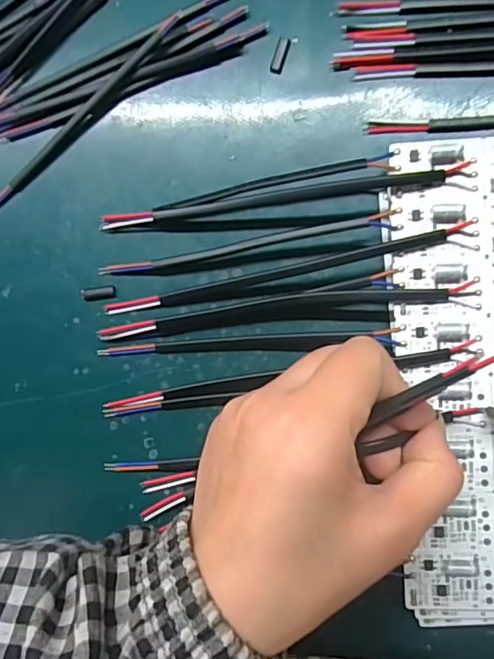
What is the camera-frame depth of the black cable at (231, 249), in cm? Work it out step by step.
Edge pixels: (98, 274), (395, 215)
True span parallel to the image plane: about 14.2 cm
Span in the image = sqrt((395 - 98)^2 + (274 - 215)^2) = 303 px
Focal length: about 530 px
Distance = focal length * true span / span in the image = 530 * 14.2 / 303 = 24.8 cm
